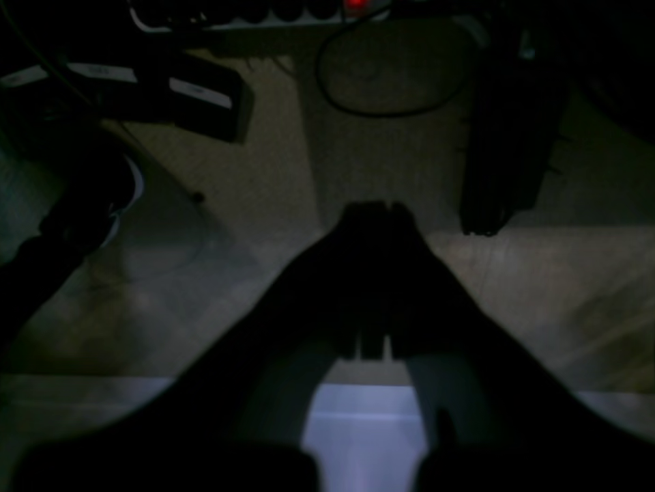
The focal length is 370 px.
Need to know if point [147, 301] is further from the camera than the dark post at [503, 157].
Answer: yes
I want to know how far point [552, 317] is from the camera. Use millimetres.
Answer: The depth is 799 mm.
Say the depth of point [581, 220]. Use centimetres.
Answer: Depth: 62.9 cm.
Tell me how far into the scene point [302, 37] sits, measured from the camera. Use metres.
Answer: Estimated at 0.499 m.
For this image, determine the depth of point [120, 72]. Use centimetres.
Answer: Roughly 53.1 cm.
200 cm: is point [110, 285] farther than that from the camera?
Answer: no
